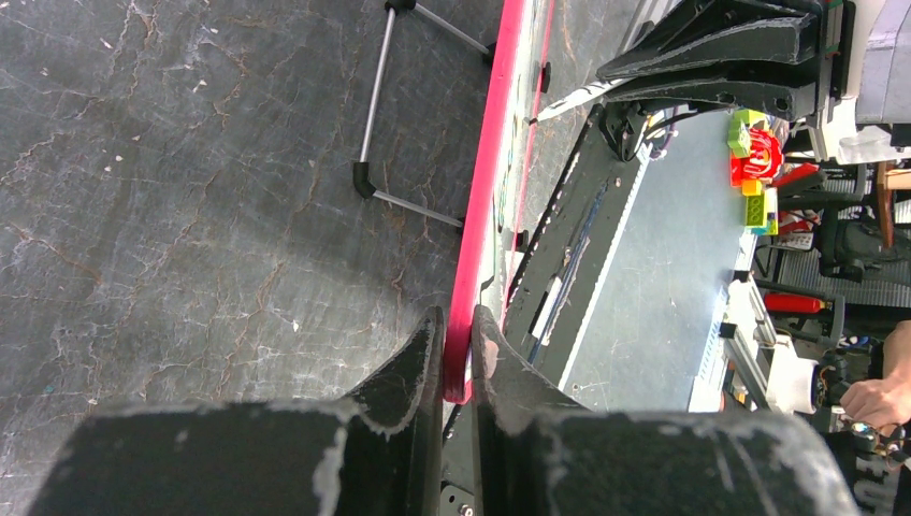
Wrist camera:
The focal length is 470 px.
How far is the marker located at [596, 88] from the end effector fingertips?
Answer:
23.8 centimeters
